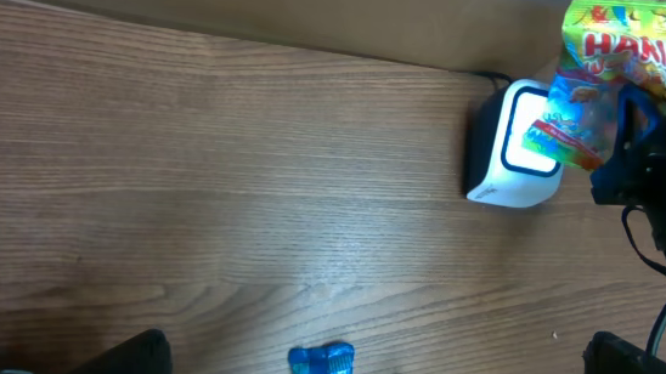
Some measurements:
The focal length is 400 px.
How far do the fingertips need to slide left or right to match up with the blue packet near (320, 364), in mm? Answer: left by 49 millimetres
How far do the fingertips need to slide left or right to match up with the green packet near (644, 41), in mm? Answer: right by 211 millimetres
Tell me whether the jaws would still fall short of the green packet near (644, 41) once pushed 500 millimetres along their axis. Return a boolean. Answer: false
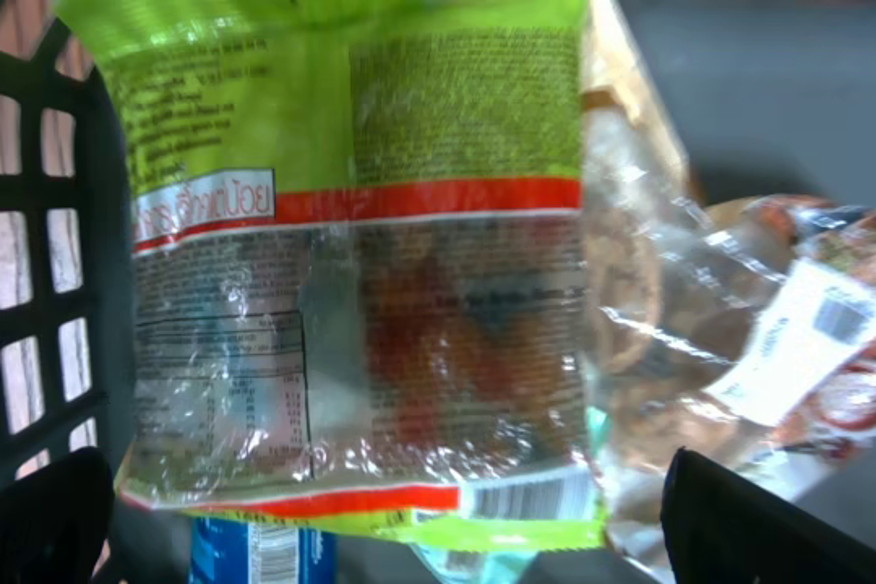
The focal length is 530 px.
How far do the fingertips need to slide left or right to match up with the white barcode near (553, 495), in mm? Answer: right by 46 millimetres
How far do the fingertips need to slide left or right to match up with the green packet near (352, 128), in mm? Answer: left by 8 millimetres
Tell me whether the jaws would still fall short of the green packet near (352, 128) once pushed 100 millimetres along their axis. Return a boolean. Answer: false
